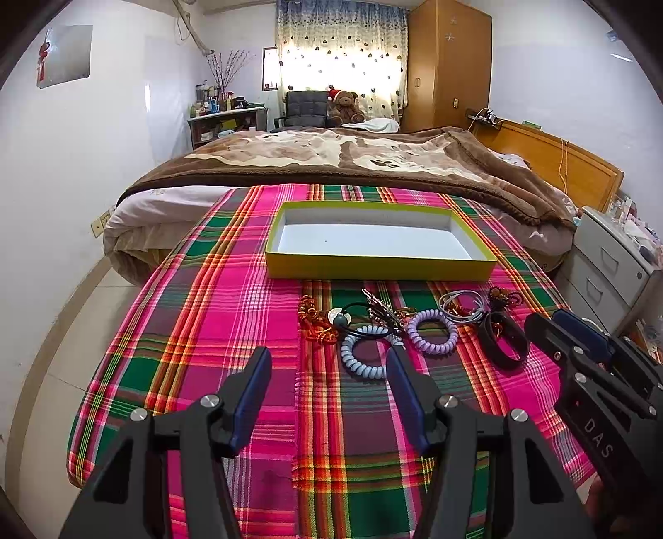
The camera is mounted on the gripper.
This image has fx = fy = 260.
[request] what is the distance from camera to the point at (261, 137) minus the distance to the point at (485, 460)
Report lengths in metres.
[reply] Close to 1.31 m.
[request] How far is the point at (402, 192) from where the picture was taken? Report lengths in metres.
[reply] I'd estimate 0.51 m.
[request] How long would a straight line from the point at (402, 192) to the point at (213, 178) be? Report lengths in metres.
[reply] ~0.51 m
